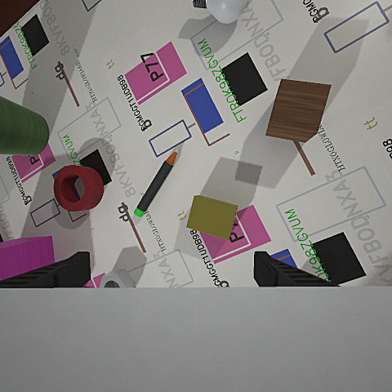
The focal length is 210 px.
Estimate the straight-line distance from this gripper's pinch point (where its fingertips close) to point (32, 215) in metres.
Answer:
0.26

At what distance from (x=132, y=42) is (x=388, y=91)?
9.91 inches

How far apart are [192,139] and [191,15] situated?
0.410 ft

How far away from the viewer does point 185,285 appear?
22.7cm

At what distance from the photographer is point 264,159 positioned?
0.20m

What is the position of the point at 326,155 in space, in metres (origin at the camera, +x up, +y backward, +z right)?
(0.037, -0.190, 0.118)

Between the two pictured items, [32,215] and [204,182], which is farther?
[32,215]

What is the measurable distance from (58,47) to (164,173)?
0.21m

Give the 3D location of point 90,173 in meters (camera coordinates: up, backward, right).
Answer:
(0.025, -0.233, -0.118)

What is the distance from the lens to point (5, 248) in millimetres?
216

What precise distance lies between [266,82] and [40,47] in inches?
10.95

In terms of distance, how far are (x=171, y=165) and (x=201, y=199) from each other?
5.1 cm

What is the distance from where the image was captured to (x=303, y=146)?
0.637ft

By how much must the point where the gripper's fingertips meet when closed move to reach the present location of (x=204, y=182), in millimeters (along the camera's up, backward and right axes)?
(51, -104, 21)

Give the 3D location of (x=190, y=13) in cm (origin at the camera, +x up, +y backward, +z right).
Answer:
(18.7, -21.4, -0.5)

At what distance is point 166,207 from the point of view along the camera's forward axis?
0.750 ft

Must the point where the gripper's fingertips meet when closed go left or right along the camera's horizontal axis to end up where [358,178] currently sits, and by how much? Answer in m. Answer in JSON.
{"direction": "right", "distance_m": 0.156}

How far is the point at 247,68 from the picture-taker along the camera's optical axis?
203 millimetres

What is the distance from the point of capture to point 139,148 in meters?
0.23

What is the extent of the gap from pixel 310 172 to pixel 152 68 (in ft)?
0.64

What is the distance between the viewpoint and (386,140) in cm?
17.9

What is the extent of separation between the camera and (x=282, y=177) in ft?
0.65
